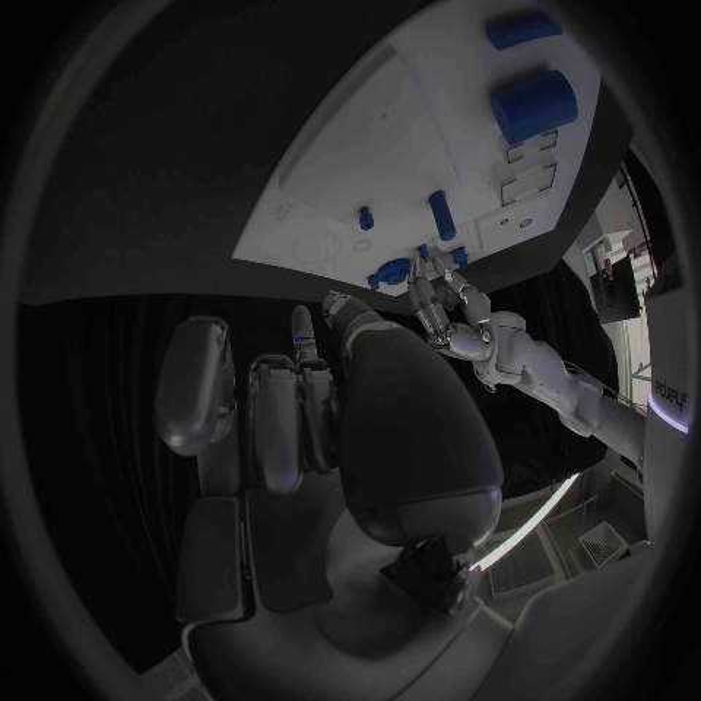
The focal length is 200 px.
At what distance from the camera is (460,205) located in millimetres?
187

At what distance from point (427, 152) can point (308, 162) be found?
87 millimetres

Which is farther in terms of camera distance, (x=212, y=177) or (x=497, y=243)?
(x=497, y=243)

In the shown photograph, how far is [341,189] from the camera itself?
13.6cm

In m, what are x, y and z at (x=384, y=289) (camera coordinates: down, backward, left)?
(-0.109, -0.433, -0.089)

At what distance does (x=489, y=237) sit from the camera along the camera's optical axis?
24.8cm

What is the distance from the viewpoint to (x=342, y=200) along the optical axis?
0.487 feet

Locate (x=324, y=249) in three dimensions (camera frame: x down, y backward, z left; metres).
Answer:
(-0.102, -0.234, 0.026)

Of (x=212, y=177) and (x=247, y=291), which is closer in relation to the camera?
(x=212, y=177)

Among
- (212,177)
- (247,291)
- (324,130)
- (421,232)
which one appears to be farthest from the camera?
(247,291)

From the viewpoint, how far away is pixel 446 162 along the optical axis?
119mm

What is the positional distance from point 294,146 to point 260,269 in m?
0.166

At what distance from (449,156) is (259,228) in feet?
0.585

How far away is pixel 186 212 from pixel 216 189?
0.126ft

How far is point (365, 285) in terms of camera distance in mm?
376

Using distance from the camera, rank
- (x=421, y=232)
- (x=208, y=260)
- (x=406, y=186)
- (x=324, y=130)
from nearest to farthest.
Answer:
(x=324, y=130), (x=406, y=186), (x=208, y=260), (x=421, y=232)

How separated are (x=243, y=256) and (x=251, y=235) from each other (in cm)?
3.5

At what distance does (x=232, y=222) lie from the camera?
159 mm

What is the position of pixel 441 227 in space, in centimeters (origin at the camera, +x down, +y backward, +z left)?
(-8.9, -15.2, -8.7)

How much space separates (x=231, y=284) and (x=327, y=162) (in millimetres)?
218

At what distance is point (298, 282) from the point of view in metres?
0.315

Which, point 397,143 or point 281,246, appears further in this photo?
point 281,246

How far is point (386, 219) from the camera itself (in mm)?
184
